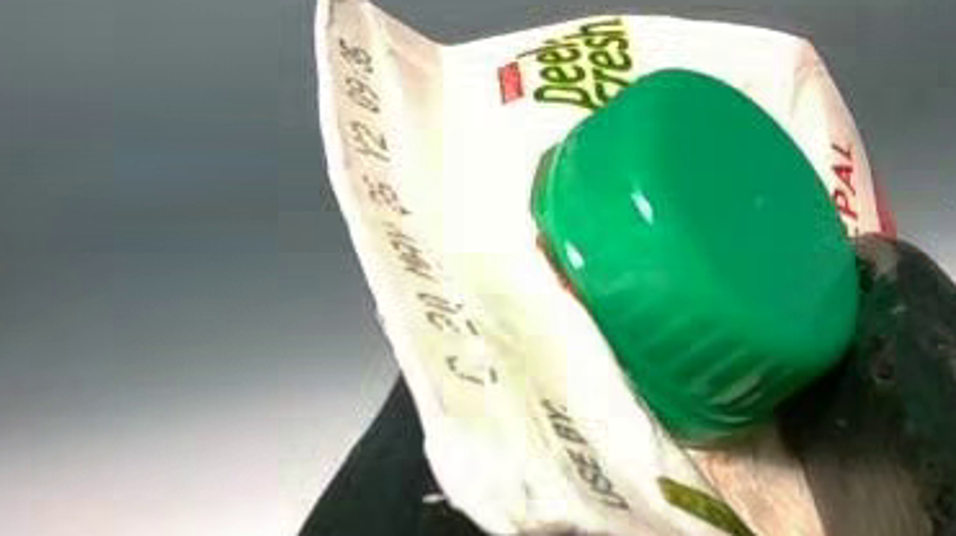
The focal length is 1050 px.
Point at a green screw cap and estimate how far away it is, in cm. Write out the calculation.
Location: (697, 251)
Edge pixels: (609, 102), (795, 390)
Apparent span = sqrt((795 - 609)^2 + (390 - 102)^2) = 343 px
Physical span ≈ 2.7 cm
Depth = focal length * physical span / apparent span = 1050 * 2.7 / 343 = 8.3 cm
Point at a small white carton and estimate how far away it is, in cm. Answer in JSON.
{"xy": [555, 338], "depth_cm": 7.7}
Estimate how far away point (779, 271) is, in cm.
8.1
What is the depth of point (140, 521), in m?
0.16
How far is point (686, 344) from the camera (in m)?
0.08
